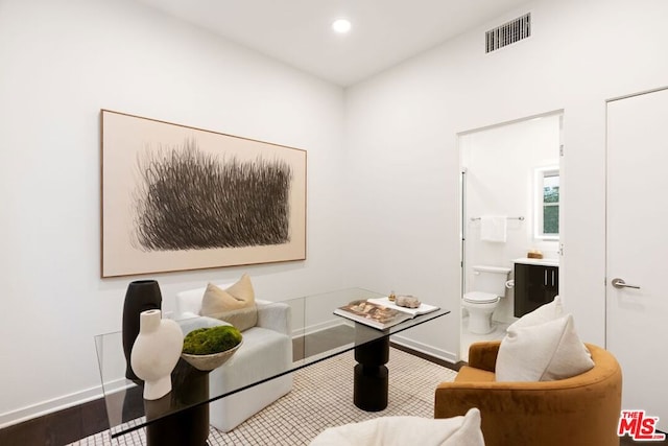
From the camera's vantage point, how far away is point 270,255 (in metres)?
3.36

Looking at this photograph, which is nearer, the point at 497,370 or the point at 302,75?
the point at 497,370

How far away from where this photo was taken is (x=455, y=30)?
2914mm

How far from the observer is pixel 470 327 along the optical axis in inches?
152

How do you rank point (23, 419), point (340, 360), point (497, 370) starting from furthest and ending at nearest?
point (340, 360) > point (23, 419) > point (497, 370)

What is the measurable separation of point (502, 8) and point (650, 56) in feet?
3.61

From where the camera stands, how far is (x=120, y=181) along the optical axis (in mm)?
2439

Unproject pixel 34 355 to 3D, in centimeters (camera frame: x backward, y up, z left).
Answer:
(-215, -88, 199)

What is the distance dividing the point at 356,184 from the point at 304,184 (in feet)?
2.31

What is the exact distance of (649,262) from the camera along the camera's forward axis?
200cm

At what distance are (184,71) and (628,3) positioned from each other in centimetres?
326

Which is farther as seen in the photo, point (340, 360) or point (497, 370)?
point (340, 360)

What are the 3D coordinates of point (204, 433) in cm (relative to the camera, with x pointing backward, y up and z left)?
(-146, -95, 59)

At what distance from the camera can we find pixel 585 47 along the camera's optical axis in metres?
2.25

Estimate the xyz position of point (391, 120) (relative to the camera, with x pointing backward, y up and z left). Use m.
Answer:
(-3.57, 1.13, -0.64)

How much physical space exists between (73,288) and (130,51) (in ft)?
5.96

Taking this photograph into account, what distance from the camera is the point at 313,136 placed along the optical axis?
149 inches

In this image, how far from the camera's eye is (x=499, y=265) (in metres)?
4.23

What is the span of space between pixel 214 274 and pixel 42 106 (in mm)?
1715

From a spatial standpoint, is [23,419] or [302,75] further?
[302,75]

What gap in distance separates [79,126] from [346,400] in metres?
2.73

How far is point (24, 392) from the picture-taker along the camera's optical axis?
2.12m

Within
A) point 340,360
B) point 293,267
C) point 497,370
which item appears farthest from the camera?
point 293,267
